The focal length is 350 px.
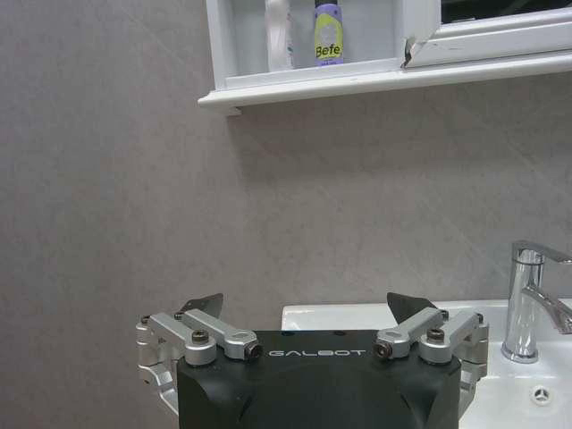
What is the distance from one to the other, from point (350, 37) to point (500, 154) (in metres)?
0.315

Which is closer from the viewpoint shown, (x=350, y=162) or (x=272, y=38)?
(x=272, y=38)

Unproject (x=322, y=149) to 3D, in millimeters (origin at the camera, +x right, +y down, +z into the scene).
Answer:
(62, -122, 620)

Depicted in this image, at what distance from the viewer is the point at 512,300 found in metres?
0.542

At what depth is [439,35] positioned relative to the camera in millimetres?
462

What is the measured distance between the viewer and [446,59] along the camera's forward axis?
46.6 cm

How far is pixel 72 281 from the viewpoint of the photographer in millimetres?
739

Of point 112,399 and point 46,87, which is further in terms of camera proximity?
point 112,399

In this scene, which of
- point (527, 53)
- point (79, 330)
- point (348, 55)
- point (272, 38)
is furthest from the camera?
point (79, 330)

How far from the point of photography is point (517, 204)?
59.0 centimetres

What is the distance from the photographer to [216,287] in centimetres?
69.6

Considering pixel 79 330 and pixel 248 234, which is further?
pixel 79 330

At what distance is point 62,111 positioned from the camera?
67.8 cm

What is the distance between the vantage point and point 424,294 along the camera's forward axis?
64.2 cm

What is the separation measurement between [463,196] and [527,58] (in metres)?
0.225

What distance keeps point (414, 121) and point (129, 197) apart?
1.803 feet

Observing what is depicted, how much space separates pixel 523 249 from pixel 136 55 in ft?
2.387

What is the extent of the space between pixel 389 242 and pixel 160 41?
0.551m

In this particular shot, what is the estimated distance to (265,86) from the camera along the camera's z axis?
0.520 m

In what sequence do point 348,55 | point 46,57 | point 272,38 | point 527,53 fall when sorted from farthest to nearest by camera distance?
point 46,57 → point 348,55 → point 272,38 → point 527,53

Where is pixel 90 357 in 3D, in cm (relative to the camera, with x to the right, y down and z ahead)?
(-43.3, 30.5, 76.5)

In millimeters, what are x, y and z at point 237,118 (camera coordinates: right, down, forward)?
(-90, -181, 632)

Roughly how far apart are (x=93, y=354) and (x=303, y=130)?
0.658 meters
